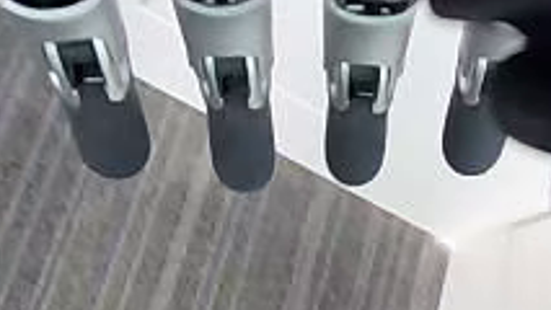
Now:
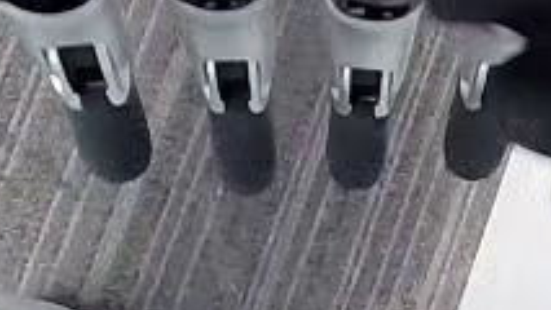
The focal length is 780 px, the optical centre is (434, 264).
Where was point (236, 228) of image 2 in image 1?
out of view
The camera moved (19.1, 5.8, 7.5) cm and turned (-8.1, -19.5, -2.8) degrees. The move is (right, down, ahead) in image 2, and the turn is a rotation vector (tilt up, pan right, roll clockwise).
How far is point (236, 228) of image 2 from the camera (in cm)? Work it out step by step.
Same point in image 1: out of view, so can't triangulate
Depth by eye ≈ 56.8 cm
